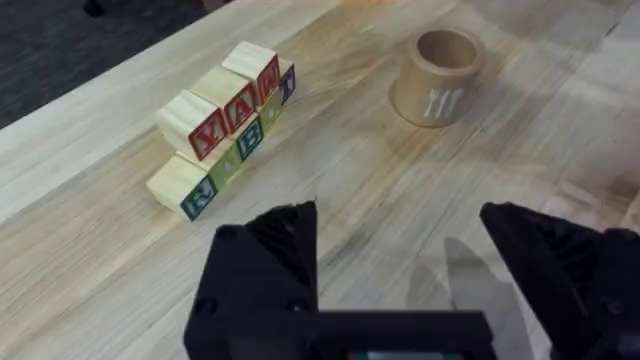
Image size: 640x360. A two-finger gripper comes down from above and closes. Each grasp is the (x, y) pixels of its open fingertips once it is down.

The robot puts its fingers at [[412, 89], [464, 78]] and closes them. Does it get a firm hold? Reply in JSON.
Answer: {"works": false, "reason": "too_narrow"}

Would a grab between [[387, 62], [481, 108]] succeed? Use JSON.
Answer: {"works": true}

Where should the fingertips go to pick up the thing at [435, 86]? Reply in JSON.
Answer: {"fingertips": [[388, 66], [486, 94]]}

